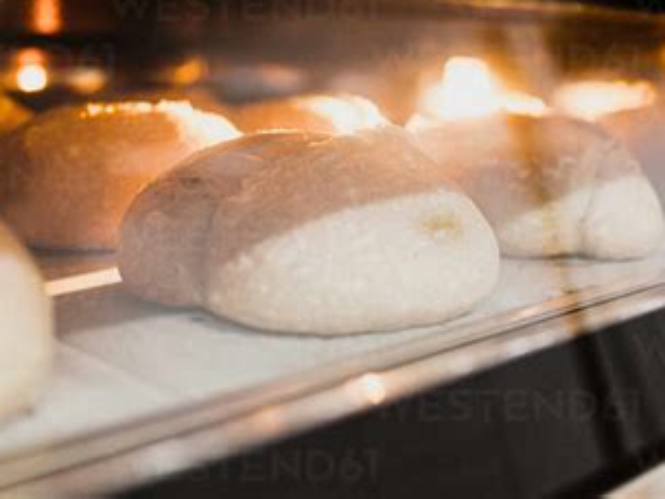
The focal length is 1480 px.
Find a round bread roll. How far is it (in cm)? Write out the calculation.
Location: (311, 237)
Endpoints: (123, 228), (495, 241)
Size in pixels = √((495 − 123)² + (241 − 228)²) = 372 px
Physical size ≈ 18.0 cm
Depth = focal length × physical size / size in pixels = 1480 × 18.0 / 372 = 71.6 cm
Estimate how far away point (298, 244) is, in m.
0.702
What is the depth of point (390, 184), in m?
0.724
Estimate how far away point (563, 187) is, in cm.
84.3
